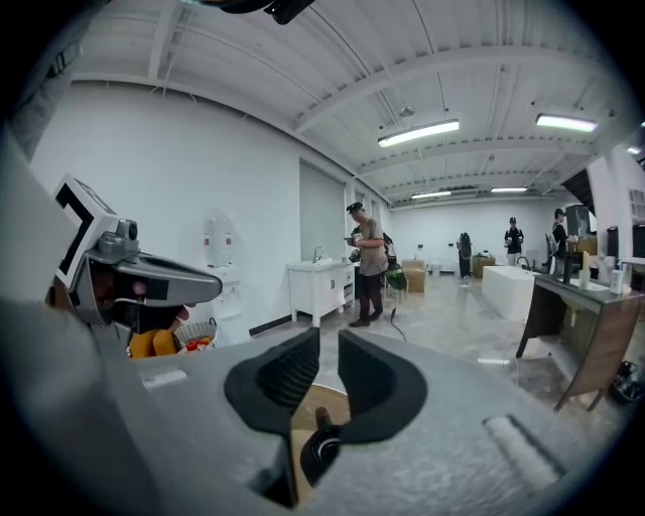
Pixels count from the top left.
The z-distance from the camera to point (216, 168) is 1.27 metres.
Between point (360, 183) and point (338, 212), the one more in the foreground is point (338, 212).
The depth at point (456, 187) is 3.82 metres.
